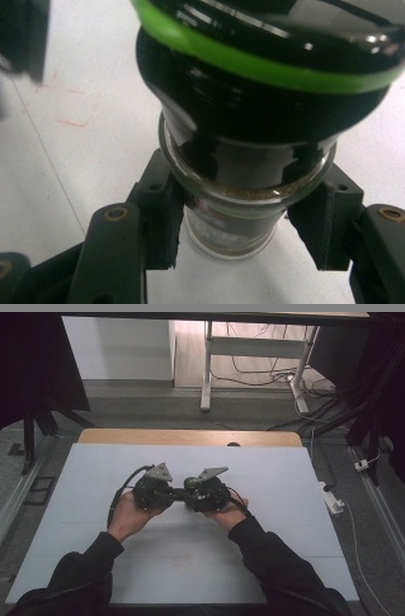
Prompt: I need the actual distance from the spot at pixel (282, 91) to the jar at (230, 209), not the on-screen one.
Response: 3.4 centimetres

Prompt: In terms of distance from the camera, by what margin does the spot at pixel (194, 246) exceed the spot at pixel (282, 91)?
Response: 8.2 centimetres

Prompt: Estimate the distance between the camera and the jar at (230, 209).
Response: 7.0 centimetres

